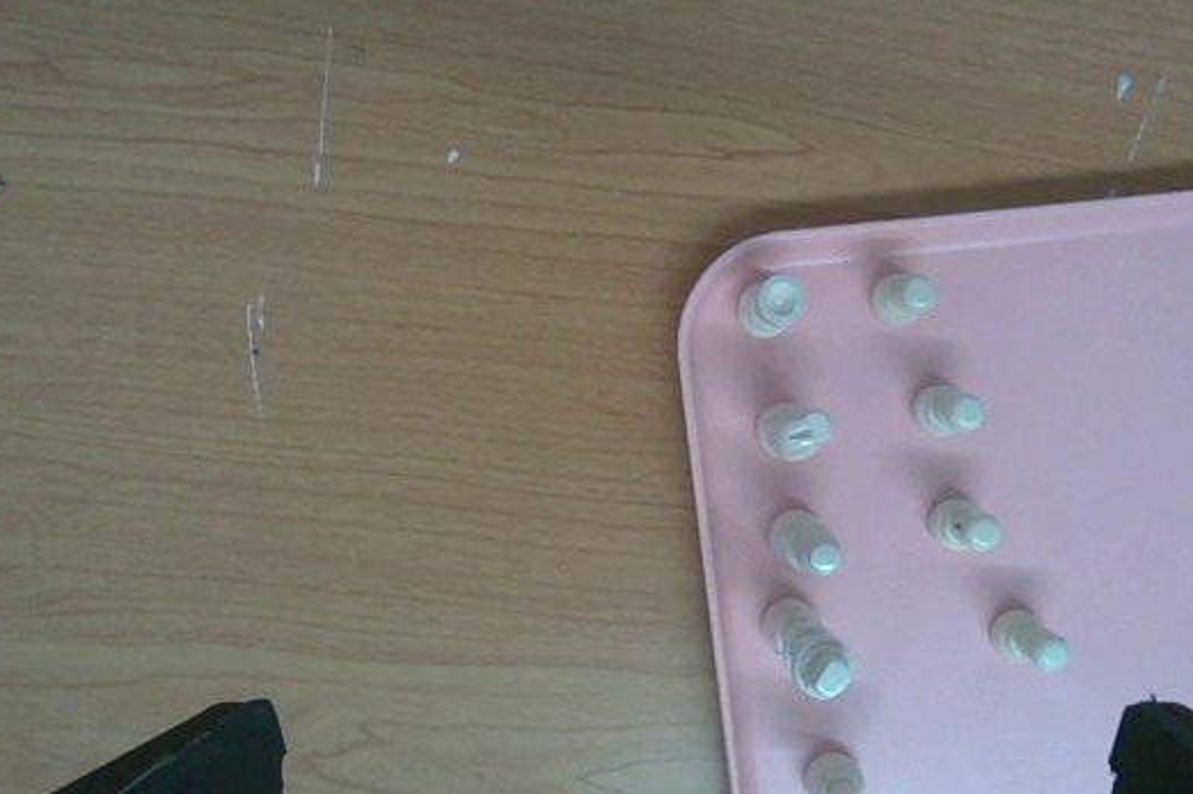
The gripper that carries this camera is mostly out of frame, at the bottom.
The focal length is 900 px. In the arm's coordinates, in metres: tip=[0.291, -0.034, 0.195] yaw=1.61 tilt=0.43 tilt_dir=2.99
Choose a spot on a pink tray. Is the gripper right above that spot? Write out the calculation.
Pink tray: pixel (1175, 463)
Going straight down, the gripper lands at: (647, 538)
Gap right in the image ~ 0.171 m
Gap up in the image ~ 0.023 m
Image right, in the arm's axes = (cos(yaw), sin(yaw)) = (cos(1.61), sin(1.61)) = (-0.039, 0.999)
Image up, in the arm's axes = (-sin(yaw), cos(yaw)) = (-0.999, -0.039)
Move = gap right * image right + gap up * image up = 0.171 * (-0.039, 0.999) + 0.023 * (-0.999, -0.039) = (-0.030, 0.170) m
Target = tip + move = (0.291, -0.034) + (-0.030, 0.170) = (0.261, 0.136) m
Distance to move = sqrt((-0.030)**2 + 0.170**2) = 0.173 m
Lined up (within 0.02 m)? 0.173 >= 0.02, so no
